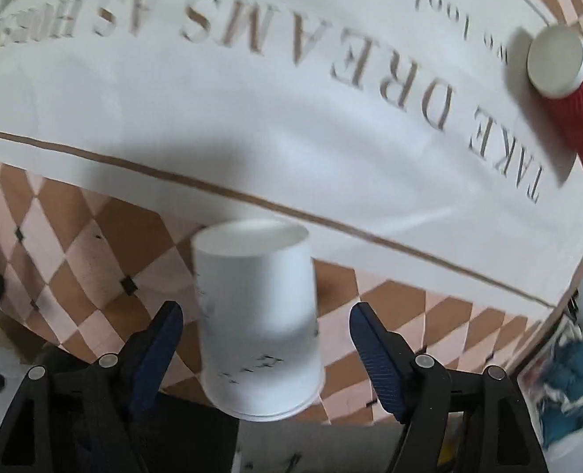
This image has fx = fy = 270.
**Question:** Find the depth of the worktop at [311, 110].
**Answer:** 13.3 cm

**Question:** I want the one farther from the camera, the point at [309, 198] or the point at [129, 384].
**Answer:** the point at [309, 198]

